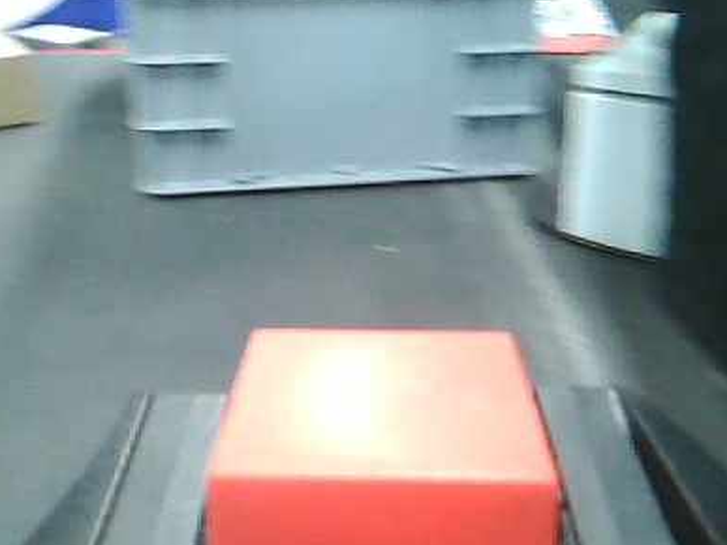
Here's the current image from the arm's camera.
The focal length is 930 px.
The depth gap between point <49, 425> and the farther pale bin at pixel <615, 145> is 13.4 cm.
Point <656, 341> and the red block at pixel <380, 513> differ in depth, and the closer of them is the red block at pixel <380, 513>.
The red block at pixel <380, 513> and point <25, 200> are 88.5 cm apart.
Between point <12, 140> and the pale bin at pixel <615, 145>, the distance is 69.5 cm.
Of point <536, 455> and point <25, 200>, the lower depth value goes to point <536, 455>.
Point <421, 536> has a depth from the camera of 9.2 cm.
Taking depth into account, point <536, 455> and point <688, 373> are 55.3 cm apart.
